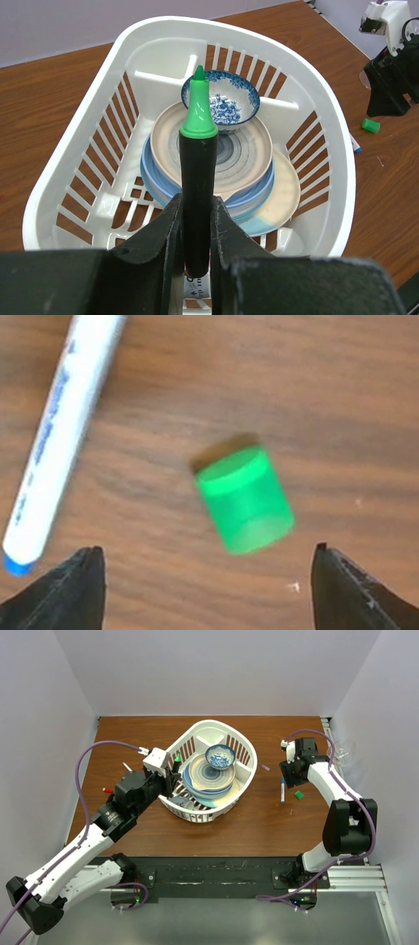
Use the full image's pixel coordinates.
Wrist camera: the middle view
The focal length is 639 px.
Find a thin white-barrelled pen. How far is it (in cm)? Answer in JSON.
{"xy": [70, 389], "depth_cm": 19.0}
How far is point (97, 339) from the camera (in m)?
0.186
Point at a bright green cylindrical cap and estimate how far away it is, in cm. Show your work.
Location: (243, 497)
Opposite edges: (227, 457), (266, 547)
Span in the image = √((266 − 227)² + (547 − 457)²) = 98 px
True span ≈ 3.4 cm
Depth = focal length × true span ÷ span in the image = 639 × 3.4 ÷ 98 = 22.2 cm
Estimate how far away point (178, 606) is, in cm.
24.6
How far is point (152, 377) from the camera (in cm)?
20.5
